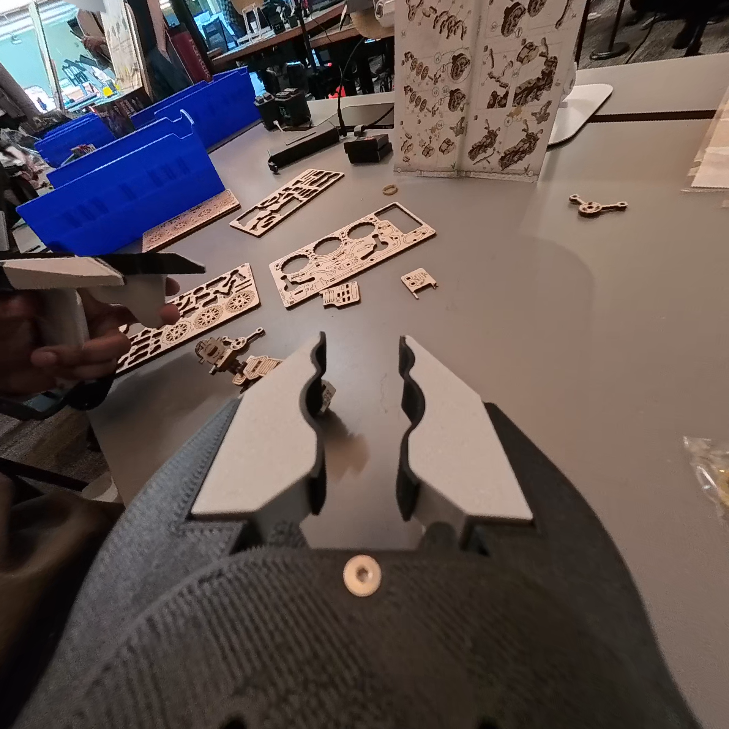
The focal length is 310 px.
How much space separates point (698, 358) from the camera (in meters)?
0.167

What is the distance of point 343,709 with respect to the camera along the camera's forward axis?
0.038 metres

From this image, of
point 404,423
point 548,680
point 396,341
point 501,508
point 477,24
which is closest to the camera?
point 548,680

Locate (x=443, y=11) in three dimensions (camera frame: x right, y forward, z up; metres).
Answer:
(0.074, 0.288, 0.333)

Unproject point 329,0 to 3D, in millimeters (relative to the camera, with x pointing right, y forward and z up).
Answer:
(-255, 2223, 2643)

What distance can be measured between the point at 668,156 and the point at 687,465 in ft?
0.983

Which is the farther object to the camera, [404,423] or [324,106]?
[324,106]

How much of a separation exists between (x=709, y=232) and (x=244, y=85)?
3.348ft

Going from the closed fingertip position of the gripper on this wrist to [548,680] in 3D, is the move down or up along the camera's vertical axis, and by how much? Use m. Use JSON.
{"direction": "down", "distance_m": 0.056}

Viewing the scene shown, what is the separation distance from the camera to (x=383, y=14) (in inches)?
13.11

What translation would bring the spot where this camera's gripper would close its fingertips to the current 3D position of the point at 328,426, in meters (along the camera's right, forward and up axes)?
(-0.024, 0.053, -0.056)

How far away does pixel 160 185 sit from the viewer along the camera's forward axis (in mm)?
491

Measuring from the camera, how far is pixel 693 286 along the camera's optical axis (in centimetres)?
19.3

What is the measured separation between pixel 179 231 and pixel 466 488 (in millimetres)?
572

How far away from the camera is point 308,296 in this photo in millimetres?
294

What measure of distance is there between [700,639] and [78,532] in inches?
12.81

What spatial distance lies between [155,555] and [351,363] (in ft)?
0.599

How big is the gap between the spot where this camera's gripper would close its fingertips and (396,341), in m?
0.085

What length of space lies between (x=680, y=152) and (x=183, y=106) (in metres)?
0.949

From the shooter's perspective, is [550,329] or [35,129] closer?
[550,329]

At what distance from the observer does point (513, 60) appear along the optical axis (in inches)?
10.96

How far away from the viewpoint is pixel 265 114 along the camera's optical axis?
0.711 meters

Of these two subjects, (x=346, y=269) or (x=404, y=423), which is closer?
(x=404, y=423)

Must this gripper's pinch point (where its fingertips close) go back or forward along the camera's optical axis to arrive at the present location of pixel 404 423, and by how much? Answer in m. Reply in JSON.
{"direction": "forward", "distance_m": 0.039}

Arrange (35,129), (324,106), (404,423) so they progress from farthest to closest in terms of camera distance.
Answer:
(35,129) > (324,106) > (404,423)

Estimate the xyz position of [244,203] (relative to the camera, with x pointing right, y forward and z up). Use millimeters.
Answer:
(-194, 495, 260)

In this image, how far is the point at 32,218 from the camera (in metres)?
0.439
